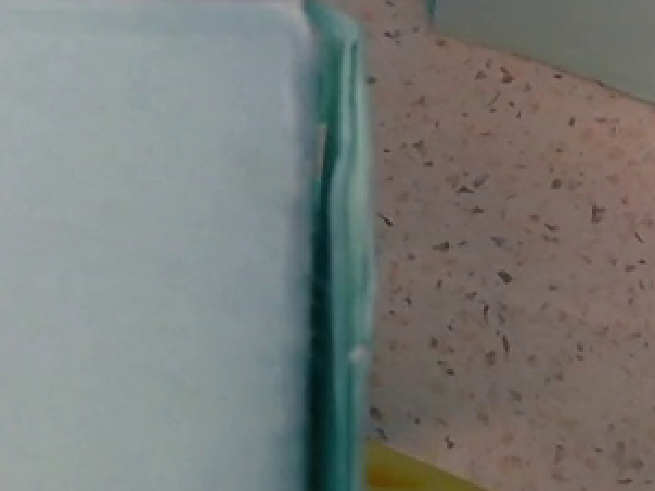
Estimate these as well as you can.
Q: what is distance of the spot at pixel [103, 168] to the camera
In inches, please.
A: The spot at pixel [103, 168] appears at a camera distance of 2.4 in.
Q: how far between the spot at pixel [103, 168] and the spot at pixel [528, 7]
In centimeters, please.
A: The direct distance between the spot at pixel [103, 168] and the spot at pixel [528, 7] works out to 12.7 cm.
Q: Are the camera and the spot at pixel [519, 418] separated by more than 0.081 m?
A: yes
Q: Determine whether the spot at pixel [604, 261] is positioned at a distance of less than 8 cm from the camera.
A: no
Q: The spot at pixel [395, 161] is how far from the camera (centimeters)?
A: From where the picture was taken, the spot at pixel [395, 161] is about 18.3 cm away.
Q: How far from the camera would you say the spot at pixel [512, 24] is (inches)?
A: Seen from the camera, the spot at pixel [512, 24] lies at a depth of 6.9 in.
